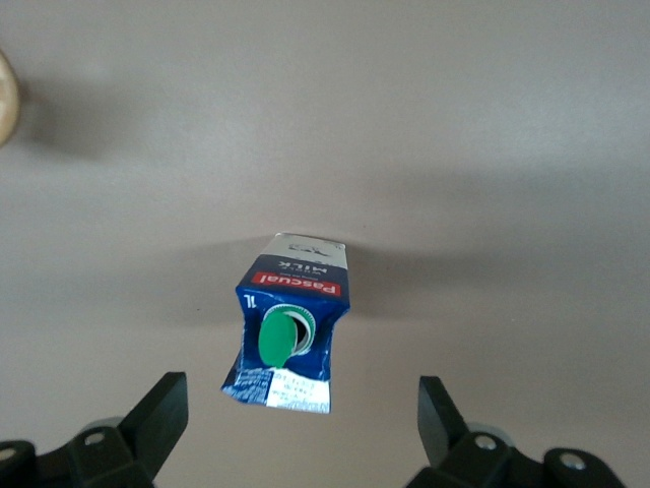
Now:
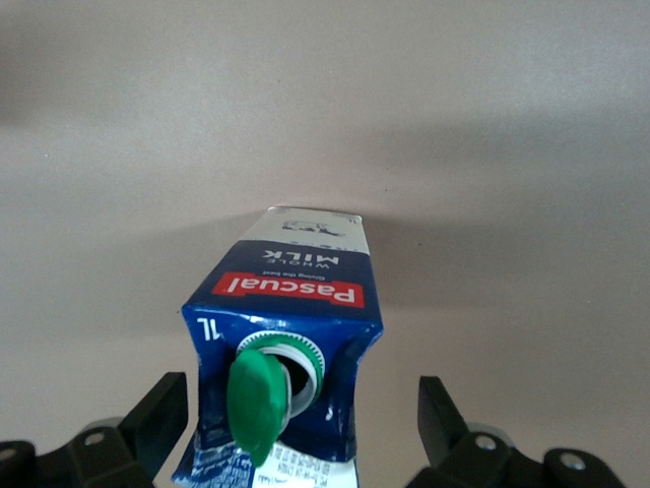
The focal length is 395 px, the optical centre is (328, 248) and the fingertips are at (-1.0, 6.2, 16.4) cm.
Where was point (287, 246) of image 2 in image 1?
[293, 260]
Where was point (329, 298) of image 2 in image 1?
[320, 290]
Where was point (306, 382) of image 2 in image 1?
[304, 334]
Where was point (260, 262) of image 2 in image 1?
[277, 268]
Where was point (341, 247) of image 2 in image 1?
[329, 263]
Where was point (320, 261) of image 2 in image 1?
[315, 270]
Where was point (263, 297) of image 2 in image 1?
[281, 286]
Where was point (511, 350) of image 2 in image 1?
[453, 355]
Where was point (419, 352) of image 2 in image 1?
[383, 352]
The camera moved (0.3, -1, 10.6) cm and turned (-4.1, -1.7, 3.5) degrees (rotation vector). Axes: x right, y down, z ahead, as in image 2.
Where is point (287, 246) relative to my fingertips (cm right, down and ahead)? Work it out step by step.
In image 1: (293, 260)
Lens distortion: small
With the camera's turn undone = (293, 260) rotated by (4.1, 1.7, -3.5) degrees = (305, 233)
Disparity in x = 305 − 287 = 18 px
Pixels from centre = 305 − 328 = -23 px
Depth = (focal length × move right − pixels from centre × move ahead) / disparity = (395 × 0.3 − (-23) × 10.6) / 18 = (118.5 − (-243.8)) / 18 = 362.3 / 18 = 20.1 cm
Right of the camera = (x − centre x) × depth / focal length = (287 − 328) × 20.1 / 395 = -2.1 cm
Down from the camera = (y − centre y) × depth / focal length = (246 − 248) × 20.1 / 395 = -0.1 cm
From the fingertips = (right, down, depth) − fingertips = (-2.1, -0.1, 20.1) − (-1.0, 6.2, 16.4) = (-1.1, -6.3, 3.7) cm
Is that point where the fingertips would close? no
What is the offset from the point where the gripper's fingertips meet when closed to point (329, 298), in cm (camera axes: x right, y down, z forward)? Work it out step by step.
In image 1: (320, 290)
Lens distortion: small
With the camera's turn undone = (320, 290) rotated by (4.1, 1.7, -3.5) degrees = (333, 262)
Disparity in y = 262 − 298 = -36 px
Pixels from centre = 262 − 248 = 14 px
Depth = (focal length × move down − pixels from centre × move ahead) / disparity = (395 × (-1) − 14 × 10.6) / (-36) = (-395 − 148.4) / (-36) = -543.4 / (-36) = 15.1 cm
Right of the camera = (x − centre x) × depth / focal length = (329 − 328) × 15.1 / 395 = 0.0 cm
Down from the camera = (y − centre y) × depth / focal length = (298 − 248) × 15.1 / 395 = 1.9 cm
From the fingertips = (right, down, depth) − fingertips = (0.0, 1.9, 15.1) − (-1.0, 6.2, 16.4) = (1.0, -4.3, -1.3) cm
Is that point where the fingertips would close? no
